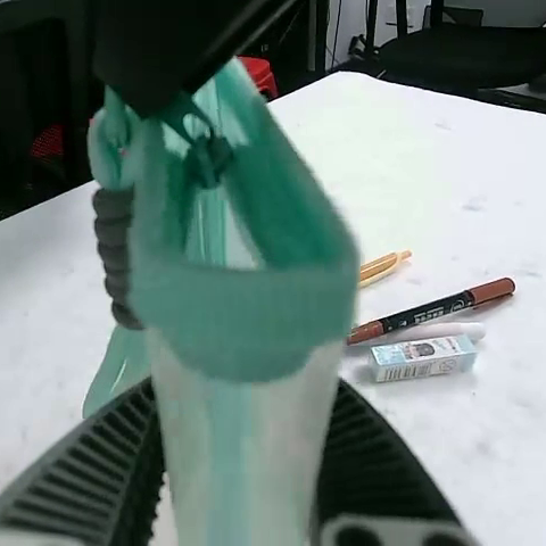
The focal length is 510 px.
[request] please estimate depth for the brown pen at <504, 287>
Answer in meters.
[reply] around 0.332m
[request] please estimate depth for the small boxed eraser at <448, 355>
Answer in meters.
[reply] around 0.293m
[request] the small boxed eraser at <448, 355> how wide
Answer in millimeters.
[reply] around 21mm
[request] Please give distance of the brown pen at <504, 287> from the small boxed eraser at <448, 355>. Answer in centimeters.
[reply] around 7.6cm
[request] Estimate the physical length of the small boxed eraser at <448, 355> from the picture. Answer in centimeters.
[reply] around 5.8cm
